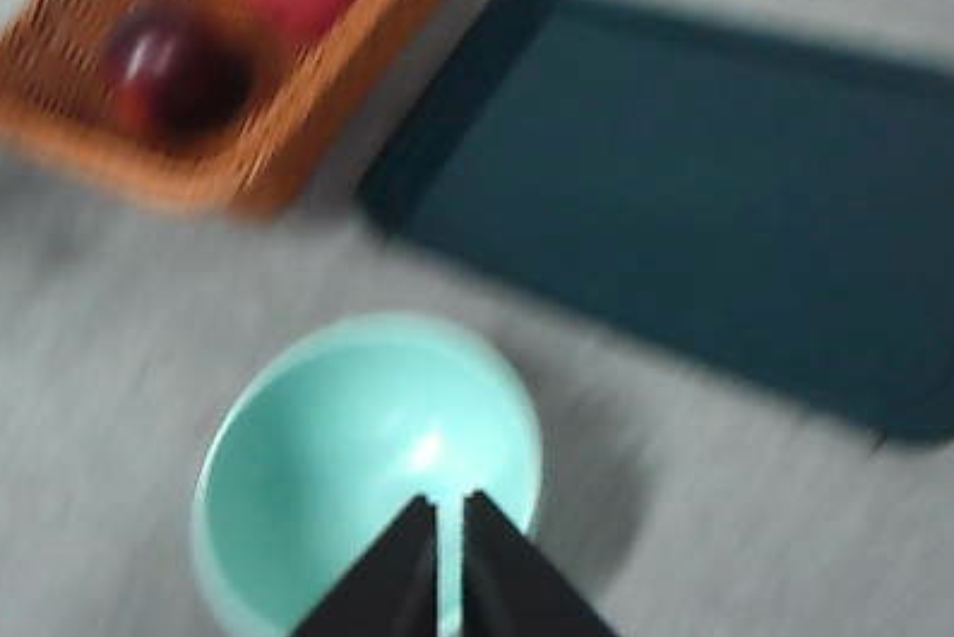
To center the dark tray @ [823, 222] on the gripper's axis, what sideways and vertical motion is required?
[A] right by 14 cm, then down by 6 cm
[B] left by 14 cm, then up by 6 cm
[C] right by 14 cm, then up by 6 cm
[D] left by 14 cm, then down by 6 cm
A

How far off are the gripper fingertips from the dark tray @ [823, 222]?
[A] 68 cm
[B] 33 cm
B

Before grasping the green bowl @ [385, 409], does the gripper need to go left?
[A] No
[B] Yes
B

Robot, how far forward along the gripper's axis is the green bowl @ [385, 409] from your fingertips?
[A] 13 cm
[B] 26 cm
B

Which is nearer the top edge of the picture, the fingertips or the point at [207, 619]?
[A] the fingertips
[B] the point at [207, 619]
A

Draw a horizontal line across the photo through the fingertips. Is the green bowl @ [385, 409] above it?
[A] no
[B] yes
B

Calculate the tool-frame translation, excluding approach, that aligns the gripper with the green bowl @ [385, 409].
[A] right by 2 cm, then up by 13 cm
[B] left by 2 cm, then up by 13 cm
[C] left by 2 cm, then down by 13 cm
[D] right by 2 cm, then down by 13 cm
C

